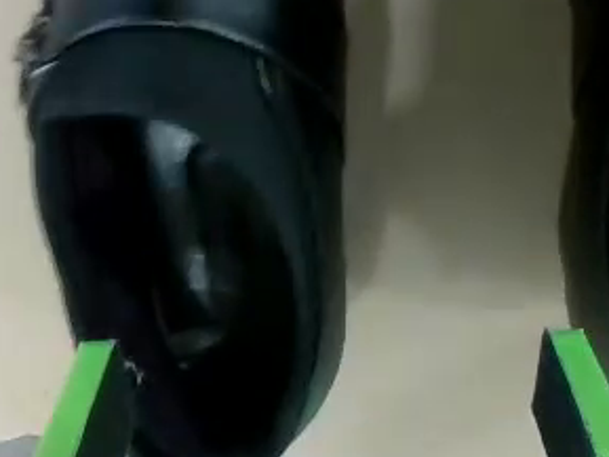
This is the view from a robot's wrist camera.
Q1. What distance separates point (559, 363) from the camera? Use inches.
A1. 5.0 in

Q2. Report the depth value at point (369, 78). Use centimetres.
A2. 22.8 cm

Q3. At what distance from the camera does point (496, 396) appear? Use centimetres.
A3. 27.6 cm

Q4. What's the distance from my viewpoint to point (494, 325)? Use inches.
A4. 10.3 in

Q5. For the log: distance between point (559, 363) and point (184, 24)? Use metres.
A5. 0.091 m

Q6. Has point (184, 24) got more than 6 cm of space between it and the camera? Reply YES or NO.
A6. YES

